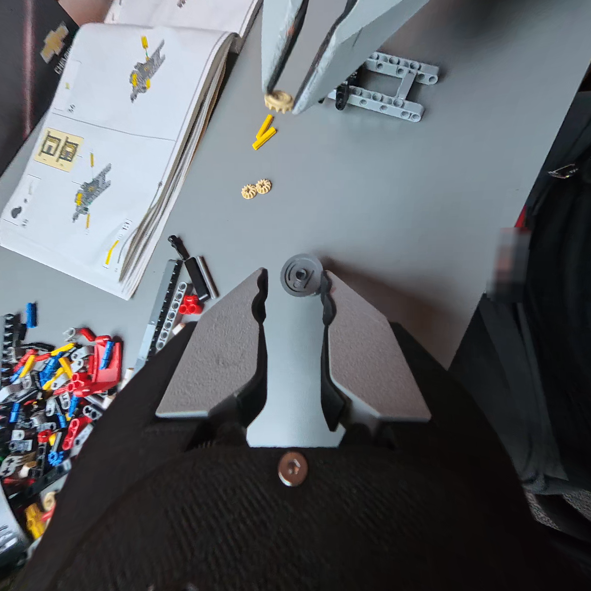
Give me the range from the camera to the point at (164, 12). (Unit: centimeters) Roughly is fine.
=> Around 26 cm.
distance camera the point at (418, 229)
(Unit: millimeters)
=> Around 171 mm.
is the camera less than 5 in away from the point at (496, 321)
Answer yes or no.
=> No.
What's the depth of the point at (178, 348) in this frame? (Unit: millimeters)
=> Around 82 mm.
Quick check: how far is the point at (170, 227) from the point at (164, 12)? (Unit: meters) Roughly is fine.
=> Around 0.25 m.
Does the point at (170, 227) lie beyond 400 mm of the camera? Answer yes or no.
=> No.
